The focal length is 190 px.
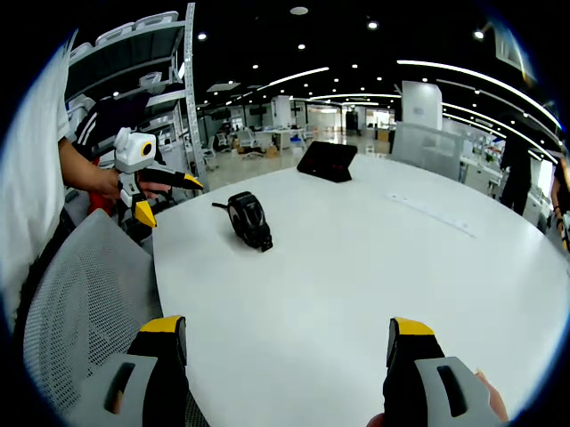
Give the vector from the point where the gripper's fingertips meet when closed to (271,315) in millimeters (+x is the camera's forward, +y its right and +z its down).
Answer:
(82, -23, 45)

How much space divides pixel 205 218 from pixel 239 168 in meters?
3.284

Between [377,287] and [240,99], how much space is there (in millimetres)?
6326

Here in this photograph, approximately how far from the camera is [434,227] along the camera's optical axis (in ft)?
1.082

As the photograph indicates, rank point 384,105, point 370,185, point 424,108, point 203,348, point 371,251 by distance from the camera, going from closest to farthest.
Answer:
point 203,348 < point 371,251 < point 370,185 < point 424,108 < point 384,105

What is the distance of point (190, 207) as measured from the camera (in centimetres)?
51.1

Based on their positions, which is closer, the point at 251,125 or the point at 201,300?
the point at 201,300

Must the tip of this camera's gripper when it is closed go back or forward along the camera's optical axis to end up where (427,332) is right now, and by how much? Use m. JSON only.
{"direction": "back", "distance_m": 0.057}

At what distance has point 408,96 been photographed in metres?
3.671

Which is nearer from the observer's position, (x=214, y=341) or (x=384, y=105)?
(x=214, y=341)

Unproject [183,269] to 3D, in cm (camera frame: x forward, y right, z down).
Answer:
(28.3, -17.7, 7.4)

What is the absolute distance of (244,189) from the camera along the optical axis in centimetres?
58.6

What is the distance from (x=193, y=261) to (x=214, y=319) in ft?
0.446

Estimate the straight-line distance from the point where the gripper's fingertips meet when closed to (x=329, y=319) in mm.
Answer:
95

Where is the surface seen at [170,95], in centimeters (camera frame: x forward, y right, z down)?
(65.7, -60.2, -67.5)

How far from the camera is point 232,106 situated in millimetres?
4860

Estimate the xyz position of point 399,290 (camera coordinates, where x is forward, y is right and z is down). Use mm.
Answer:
(215, 153, 88)

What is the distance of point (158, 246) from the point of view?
0.347 meters

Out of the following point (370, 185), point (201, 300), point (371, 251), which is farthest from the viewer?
point (370, 185)

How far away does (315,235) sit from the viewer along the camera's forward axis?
34.2 centimetres

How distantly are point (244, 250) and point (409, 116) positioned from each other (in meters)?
6.082

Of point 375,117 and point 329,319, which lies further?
point 375,117

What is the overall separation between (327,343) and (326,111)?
20.329 ft

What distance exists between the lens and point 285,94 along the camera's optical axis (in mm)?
4891

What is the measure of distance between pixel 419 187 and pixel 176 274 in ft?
2.369

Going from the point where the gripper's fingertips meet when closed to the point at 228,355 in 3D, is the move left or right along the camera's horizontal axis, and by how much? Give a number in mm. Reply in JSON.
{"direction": "left", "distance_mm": 67}

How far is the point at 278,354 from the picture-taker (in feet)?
0.536
